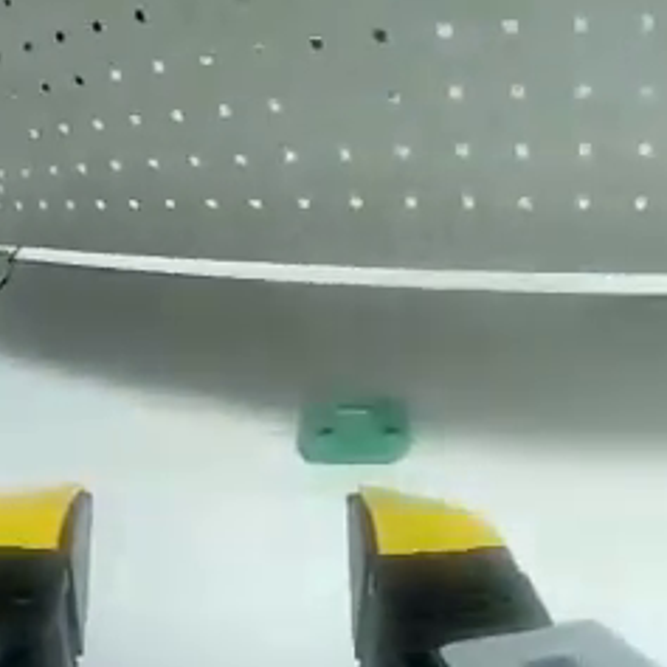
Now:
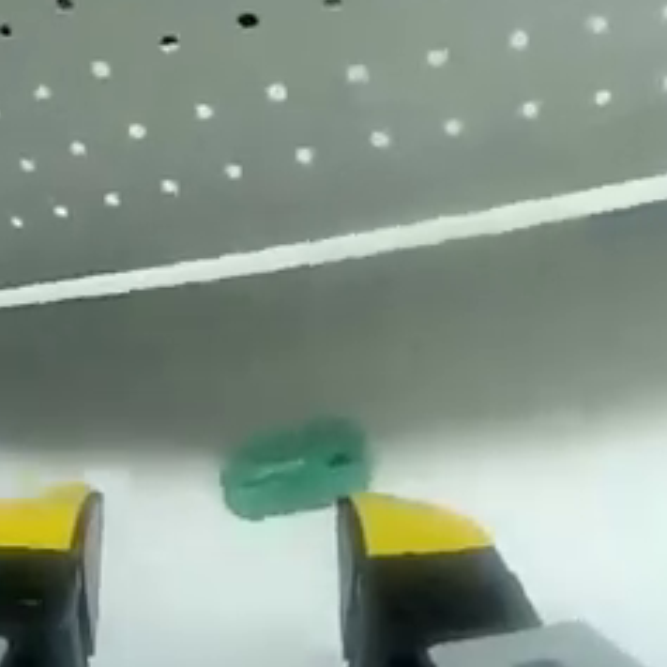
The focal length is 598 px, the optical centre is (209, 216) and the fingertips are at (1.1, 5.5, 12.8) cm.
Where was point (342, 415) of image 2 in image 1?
[396, 398]
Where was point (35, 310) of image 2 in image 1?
[154, 277]
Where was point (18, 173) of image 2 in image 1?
[179, 163]
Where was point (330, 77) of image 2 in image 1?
[439, 143]
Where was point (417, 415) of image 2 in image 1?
[455, 413]
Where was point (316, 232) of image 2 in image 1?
[404, 260]
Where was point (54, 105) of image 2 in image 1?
[224, 116]
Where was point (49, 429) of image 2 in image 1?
[154, 371]
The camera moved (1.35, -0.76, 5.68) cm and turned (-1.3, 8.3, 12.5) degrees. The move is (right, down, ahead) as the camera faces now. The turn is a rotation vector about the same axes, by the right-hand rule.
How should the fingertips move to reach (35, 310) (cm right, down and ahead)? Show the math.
Same point in image 1: (154, 277)
Lens distortion: too large to triangulate
Estimated depth ~ 28.5 cm
Right of the camera ~ -8.7 cm
Down from the camera ~ 4.7 cm
From the fingertips = (right, down, depth) - fingertips = (-8.7, 4.7, 28.5) - (1.1, 5.5, 12.8) = (-9.8, -0.8, 15.7) cm
Between the fingers? no
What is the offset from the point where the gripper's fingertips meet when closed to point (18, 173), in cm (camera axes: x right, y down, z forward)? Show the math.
Same point in image 1: (179, 163)
Lens distortion: too large to triangulate
Estimated depth ~ 23.0 cm
Right of the camera ~ -7.7 cm
Down from the camera ~ -1.7 cm
From the fingertips = (right, down, depth) - fingertips = (-7.7, -1.7, 23.0) - (1.1, 5.5, 12.8) = (-8.8, -7.2, 10.2) cm
Between the fingers? no
